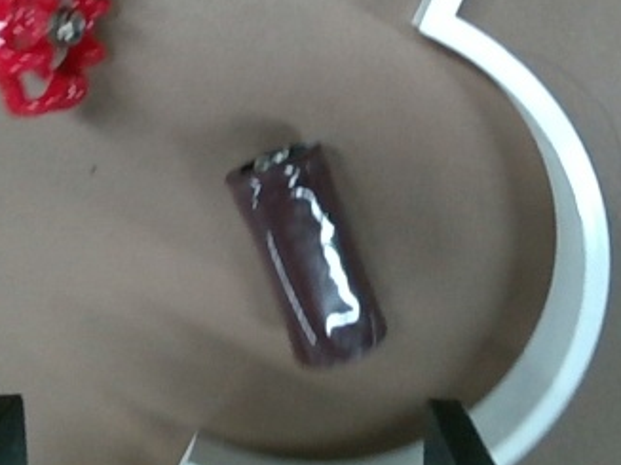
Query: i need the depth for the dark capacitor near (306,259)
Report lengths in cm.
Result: Roughly 21.5 centimetres
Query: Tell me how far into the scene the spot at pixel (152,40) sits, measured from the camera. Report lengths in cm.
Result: Roughly 21.6 centimetres
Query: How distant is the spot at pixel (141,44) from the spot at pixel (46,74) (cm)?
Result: Roughly 4.2 centimetres
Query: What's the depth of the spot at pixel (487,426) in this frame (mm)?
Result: Roughly 240 millimetres
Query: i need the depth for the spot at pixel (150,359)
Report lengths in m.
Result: Roughly 0.246 metres
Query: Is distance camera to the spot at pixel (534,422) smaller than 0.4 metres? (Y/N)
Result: Y
